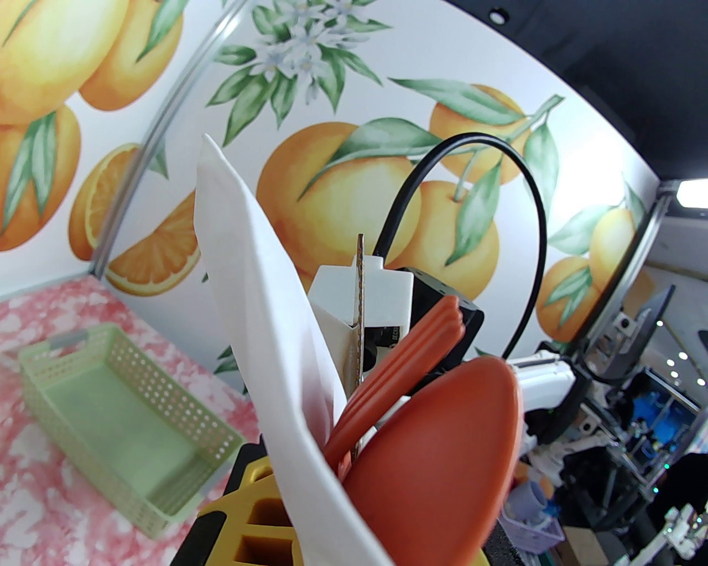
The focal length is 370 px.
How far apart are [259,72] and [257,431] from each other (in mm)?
704

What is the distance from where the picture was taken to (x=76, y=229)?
61.6 centimetres

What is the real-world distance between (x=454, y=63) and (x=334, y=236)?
42.6 cm

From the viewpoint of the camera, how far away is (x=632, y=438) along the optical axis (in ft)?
8.832

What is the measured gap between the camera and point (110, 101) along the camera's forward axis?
1.641ft

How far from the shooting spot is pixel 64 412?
0.381 metres

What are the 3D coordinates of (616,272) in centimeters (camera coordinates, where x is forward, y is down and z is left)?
(64.9, -2.6, -59.7)

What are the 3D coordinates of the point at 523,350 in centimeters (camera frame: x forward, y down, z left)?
(70.4, 13.7, -37.3)

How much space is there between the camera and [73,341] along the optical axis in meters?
0.423

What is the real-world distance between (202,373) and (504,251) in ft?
2.098

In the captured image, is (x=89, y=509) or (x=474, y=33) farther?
(x=474, y=33)

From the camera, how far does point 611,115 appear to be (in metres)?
2.406

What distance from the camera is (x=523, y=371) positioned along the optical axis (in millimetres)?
339

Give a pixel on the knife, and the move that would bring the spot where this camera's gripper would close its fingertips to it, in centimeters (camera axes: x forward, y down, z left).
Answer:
[360, 292], offset (4.5, -4.3, -1.1)

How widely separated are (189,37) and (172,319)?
1.999 feet

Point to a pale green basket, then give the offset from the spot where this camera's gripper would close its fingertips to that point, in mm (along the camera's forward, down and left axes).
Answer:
(83, 447), offset (211, 137, 287)

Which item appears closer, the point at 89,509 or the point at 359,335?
the point at 359,335

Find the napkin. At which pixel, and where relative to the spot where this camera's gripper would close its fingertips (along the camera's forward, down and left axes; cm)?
(266,310), offset (-2.1, -4.1, 1.0)

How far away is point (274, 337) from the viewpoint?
0.067 meters

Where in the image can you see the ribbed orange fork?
[403,354]

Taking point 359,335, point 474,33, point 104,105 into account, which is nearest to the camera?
point 359,335
